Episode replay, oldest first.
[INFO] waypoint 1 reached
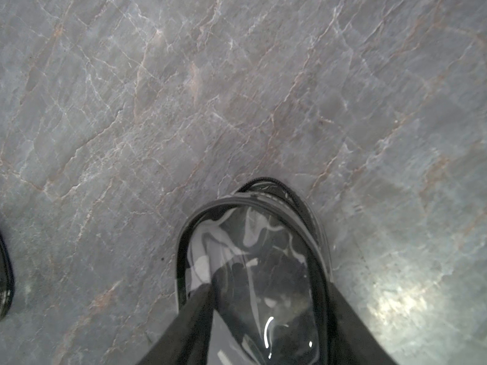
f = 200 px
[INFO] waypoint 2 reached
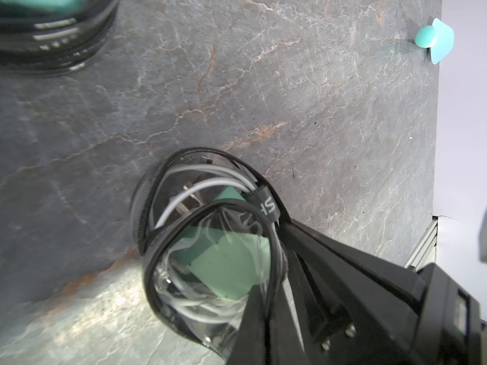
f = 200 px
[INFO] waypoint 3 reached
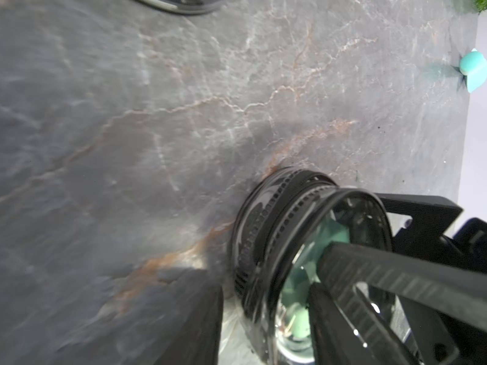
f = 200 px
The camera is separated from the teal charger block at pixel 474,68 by 280mm.
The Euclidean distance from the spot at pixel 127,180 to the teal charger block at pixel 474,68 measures 472mm.
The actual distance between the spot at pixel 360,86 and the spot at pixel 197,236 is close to 158mm.
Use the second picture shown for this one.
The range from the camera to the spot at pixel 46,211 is 98mm.
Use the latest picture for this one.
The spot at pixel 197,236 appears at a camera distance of 93mm.
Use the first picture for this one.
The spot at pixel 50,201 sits 190mm from the camera.
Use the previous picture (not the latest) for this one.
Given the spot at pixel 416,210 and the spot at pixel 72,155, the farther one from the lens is the spot at pixel 416,210.
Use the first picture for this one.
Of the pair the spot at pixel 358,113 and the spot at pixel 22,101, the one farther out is the spot at pixel 22,101.
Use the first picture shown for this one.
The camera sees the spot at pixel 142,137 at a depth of 157mm.
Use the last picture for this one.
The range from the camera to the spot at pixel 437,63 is 255mm.
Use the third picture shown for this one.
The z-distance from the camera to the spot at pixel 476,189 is 435mm.
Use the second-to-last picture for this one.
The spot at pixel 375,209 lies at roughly 286mm from the camera.
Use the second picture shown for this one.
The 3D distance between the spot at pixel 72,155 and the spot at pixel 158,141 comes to 37mm.
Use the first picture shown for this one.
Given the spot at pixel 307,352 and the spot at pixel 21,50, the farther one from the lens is the spot at pixel 21,50.
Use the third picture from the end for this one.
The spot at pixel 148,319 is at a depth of 153mm.
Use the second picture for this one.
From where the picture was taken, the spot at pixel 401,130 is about 319mm away.
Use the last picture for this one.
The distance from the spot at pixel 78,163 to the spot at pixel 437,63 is 395mm.
